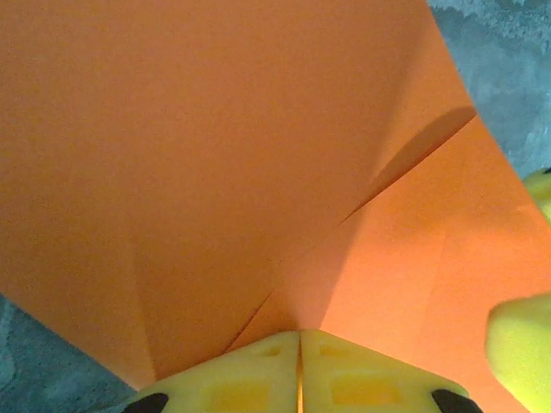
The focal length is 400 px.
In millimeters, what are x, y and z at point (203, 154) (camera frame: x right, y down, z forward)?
(-12, -9, 70)

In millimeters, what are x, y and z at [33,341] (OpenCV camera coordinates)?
(-37, 21, 62)

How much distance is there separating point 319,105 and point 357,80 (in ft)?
0.04

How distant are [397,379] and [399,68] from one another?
0.07m

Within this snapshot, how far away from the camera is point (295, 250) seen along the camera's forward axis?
0.09 m

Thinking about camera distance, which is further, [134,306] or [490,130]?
[490,130]

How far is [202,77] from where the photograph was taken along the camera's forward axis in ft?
0.22

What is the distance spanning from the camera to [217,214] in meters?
0.07

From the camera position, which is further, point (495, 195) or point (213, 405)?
point (495, 195)

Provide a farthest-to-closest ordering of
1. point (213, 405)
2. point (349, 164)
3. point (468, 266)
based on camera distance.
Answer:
point (468, 266), point (349, 164), point (213, 405)

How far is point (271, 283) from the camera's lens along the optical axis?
0.277 ft

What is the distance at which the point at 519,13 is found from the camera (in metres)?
0.11

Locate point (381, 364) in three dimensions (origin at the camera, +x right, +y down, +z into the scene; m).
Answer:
(0.019, 0.028, 0.071)

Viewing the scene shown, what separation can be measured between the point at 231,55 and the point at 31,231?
42 mm

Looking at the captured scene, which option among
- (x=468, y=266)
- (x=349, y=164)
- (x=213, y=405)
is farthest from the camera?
(x=468, y=266)

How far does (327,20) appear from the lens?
7.7 centimetres

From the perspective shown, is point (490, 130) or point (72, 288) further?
point (490, 130)

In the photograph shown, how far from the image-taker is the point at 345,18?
79 millimetres

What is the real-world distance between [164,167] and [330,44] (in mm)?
41

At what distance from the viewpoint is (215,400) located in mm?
63

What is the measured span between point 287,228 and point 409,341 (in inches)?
2.36

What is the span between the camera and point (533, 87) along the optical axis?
0.423 feet

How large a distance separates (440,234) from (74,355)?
0.301 ft
